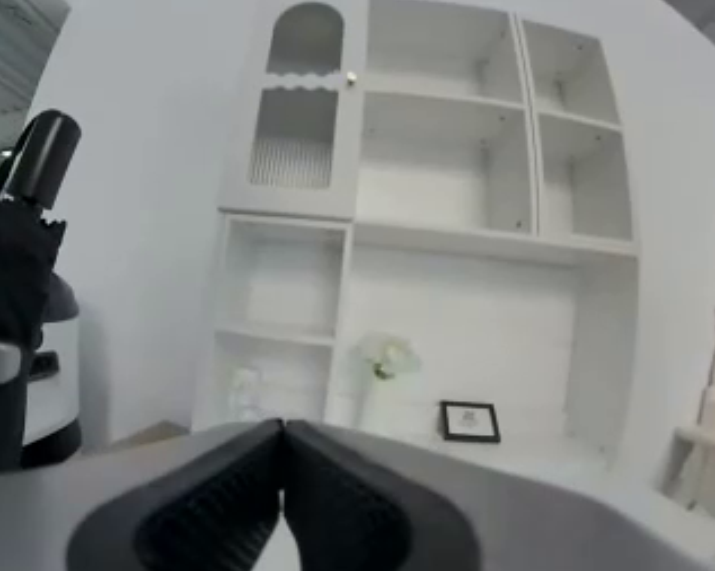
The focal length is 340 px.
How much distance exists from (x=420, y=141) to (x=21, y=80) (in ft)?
10.005

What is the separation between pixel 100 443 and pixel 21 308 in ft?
3.480

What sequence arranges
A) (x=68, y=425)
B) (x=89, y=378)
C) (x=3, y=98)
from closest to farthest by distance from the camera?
(x=68, y=425)
(x=89, y=378)
(x=3, y=98)

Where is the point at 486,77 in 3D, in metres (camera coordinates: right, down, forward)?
(0.417, -0.620, 0.927)

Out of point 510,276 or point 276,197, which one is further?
point 510,276

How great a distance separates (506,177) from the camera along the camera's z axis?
824 mm

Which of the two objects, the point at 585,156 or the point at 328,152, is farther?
the point at 585,156

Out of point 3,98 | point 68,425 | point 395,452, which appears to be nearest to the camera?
point 395,452

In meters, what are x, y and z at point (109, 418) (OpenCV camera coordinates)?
(-0.746, 0.437, 0.848)

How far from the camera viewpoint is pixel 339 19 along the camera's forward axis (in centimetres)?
69.5

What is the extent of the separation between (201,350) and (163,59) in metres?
1.016

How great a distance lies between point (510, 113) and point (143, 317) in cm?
112.8

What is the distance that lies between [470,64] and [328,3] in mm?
507

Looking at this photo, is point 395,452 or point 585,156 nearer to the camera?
point 395,452

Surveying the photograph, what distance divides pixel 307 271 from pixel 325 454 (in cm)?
83.6

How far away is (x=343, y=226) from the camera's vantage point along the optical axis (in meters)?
0.682

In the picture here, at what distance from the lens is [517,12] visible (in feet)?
2.418

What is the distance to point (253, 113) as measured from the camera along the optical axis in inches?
26.53

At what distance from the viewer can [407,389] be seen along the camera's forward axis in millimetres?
912

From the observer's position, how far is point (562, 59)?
856 mm

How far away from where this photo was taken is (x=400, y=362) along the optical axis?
2.243 feet

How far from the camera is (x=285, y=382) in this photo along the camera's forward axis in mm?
879

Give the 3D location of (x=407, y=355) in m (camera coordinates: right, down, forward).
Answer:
(0.101, 0.141, 0.693)
